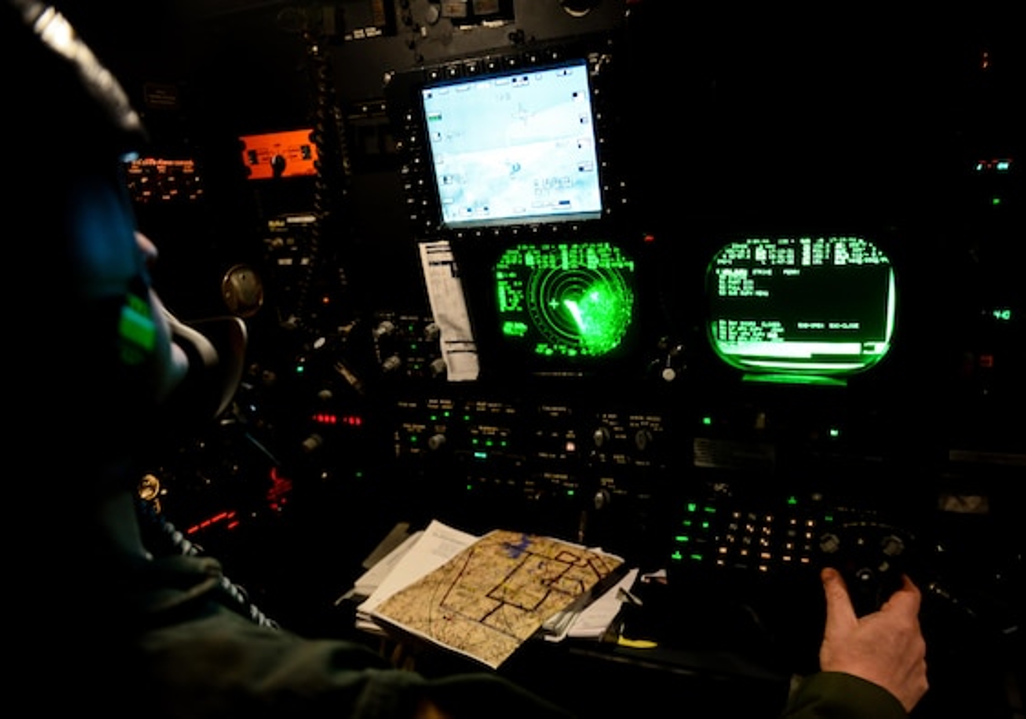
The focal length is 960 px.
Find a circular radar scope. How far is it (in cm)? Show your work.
Location: (566, 298)
Endpoints: (497, 292), (634, 303)
Span in pixels = √((634 - 497)² + (303 - 292)²) = 137 px
Actual span ≈ 16.4 cm
Depth = focal length × actual span / span in pixels = 960 × 16.4 / 137 = 114.9 cm
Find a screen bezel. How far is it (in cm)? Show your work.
Location: (802, 365)
Endpoints: (705, 323), (897, 323)
Span in pixels = 897 - 705 = 192 px
Actual span ≈ 20.5 cm
Depth = focal length × actual span / span in pixels = 960 × 20.5 / 192 = 102.5 cm
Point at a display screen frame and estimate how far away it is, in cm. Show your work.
Location: (802, 305)
Endpoints: (707, 305), (897, 307)
Span in pixels = √((897 - 707)² + (307 - 305)²) = 190 px
Actual span ≈ 19.9 cm
Depth = focal length × actual span / span in pixels = 960 × 19.9 / 190 = 100.5 cm
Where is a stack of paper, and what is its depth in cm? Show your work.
Location: (492, 592)
Endpoints: (367, 595), (630, 584)
Span in pixels = √((630 - 367)² + (595 - 584)²) = 263 px
Actual span ≈ 30.2 cm
Depth = focal length × actual span / span in pixels = 960 × 30.2 / 263 = 110.2 cm
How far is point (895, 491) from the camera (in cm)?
100.3
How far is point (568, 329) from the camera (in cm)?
116.1
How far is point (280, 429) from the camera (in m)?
1.368
